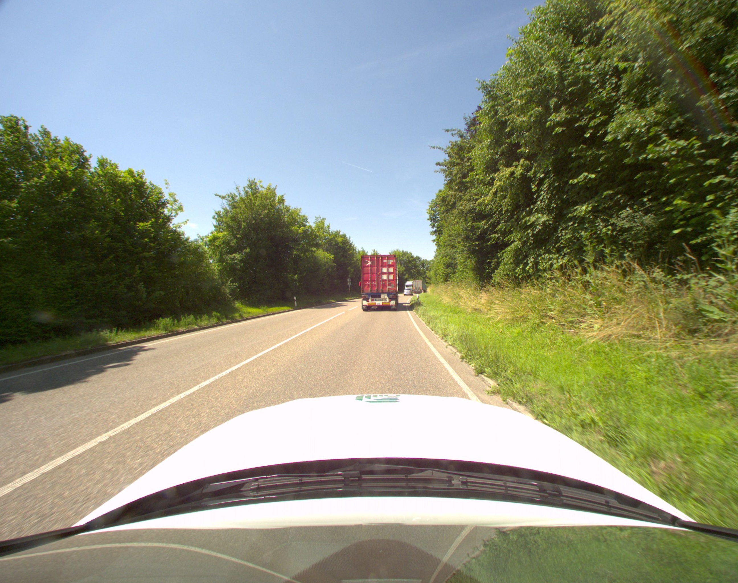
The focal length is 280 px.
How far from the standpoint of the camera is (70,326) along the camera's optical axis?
963 cm

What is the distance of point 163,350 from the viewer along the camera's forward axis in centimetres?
693

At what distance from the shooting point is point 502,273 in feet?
38.6

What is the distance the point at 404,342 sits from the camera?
741 centimetres

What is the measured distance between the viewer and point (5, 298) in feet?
26.3

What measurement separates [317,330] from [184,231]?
1154cm

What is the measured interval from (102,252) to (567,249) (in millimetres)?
17061

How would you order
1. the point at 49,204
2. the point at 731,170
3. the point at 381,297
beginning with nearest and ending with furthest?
the point at 731,170 → the point at 49,204 → the point at 381,297

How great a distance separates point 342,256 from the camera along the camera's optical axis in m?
50.6

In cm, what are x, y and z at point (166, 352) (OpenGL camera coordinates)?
(-502, -150, -667)

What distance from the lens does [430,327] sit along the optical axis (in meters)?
9.74

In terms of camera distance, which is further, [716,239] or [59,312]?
[59,312]

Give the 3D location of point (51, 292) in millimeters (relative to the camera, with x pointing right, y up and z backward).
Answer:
(-10477, -91, -8955)

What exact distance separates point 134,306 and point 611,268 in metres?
16.8

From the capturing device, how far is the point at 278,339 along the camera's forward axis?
8.05 meters

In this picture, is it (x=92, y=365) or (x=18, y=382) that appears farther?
(x=92, y=365)

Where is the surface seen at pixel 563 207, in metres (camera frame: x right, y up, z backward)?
(5.70, 2.45, -8.29)

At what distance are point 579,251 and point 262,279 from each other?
22.9m

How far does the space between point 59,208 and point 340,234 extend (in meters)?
42.1

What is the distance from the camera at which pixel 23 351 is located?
6.01 meters

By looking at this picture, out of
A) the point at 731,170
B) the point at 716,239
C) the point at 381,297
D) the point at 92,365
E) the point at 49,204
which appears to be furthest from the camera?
the point at 381,297

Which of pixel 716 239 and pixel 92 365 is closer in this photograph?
pixel 716 239

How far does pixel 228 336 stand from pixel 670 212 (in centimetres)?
1113
